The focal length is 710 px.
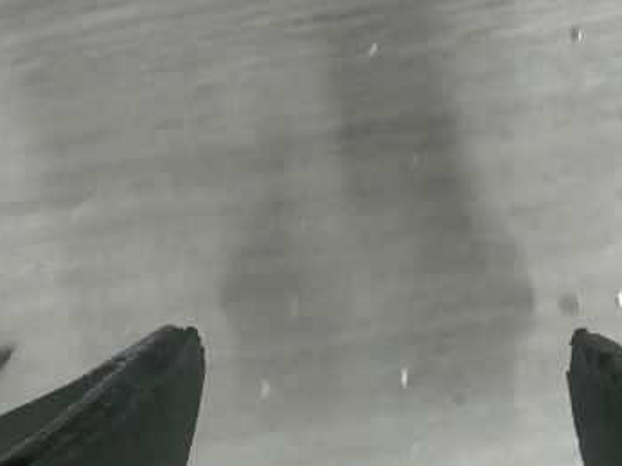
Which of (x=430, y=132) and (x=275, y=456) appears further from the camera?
(x=275, y=456)

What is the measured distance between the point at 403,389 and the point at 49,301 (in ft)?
0.29

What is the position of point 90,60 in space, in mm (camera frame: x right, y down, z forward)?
(-46, -37, 158)

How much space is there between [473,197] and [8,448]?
0.348 feet

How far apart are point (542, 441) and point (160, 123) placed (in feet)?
0.39

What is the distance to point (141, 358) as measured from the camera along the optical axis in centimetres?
12.7

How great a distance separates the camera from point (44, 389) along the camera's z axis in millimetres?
182

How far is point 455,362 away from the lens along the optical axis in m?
0.17

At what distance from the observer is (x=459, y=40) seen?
0.488 ft

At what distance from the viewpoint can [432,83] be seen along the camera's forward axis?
0.15 metres

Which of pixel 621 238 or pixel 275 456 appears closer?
pixel 621 238

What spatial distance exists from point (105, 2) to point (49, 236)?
2.12 inches

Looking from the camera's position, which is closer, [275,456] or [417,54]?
[417,54]

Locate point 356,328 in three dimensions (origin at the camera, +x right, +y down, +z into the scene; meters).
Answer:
(0.011, 0.023, 0.169)

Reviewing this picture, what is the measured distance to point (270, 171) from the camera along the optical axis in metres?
0.16

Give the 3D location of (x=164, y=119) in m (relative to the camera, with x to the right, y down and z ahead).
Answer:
(-0.031, -0.025, 0.160)

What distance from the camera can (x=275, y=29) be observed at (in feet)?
0.50

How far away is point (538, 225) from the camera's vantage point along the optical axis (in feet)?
0.52

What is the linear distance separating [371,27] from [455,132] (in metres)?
0.03

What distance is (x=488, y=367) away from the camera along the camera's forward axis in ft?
0.55

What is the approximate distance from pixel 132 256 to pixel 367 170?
0.06m
